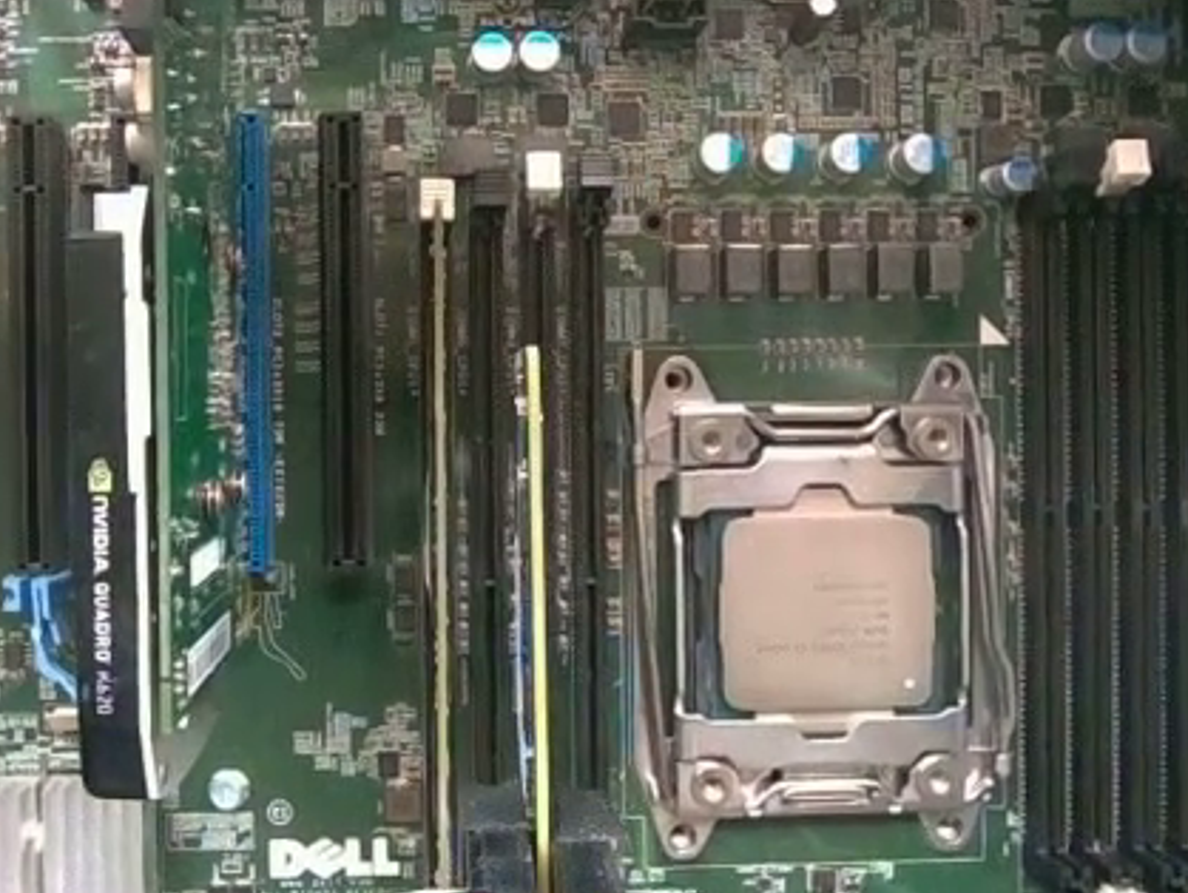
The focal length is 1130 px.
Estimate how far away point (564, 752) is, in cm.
22.9
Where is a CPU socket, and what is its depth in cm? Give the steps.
Pixel: (800, 601)
Edges: (813, 405), (826, 814)
Size in pixels = √((826 − 813)² + (814 − 405)²) = 409 px
Physical size ≈ 8.4 cm
Depth = focal length × physical size / size in pixels = 1130 × 8.4 / 409 = 23.2 cm
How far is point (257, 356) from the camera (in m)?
0.224
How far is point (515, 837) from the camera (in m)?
0.144
